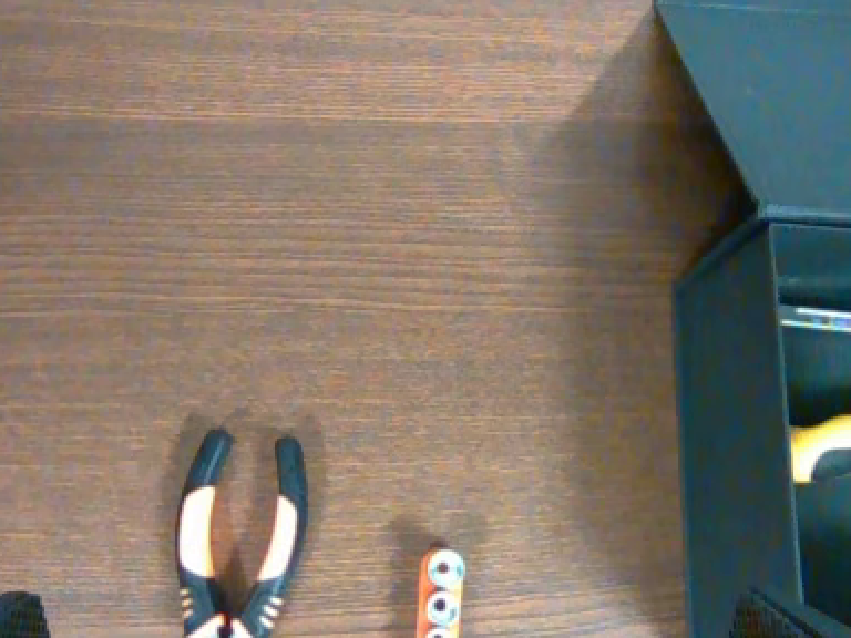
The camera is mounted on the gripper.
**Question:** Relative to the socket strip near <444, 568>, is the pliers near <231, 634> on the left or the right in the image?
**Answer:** left

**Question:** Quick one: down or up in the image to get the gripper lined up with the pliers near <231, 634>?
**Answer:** down

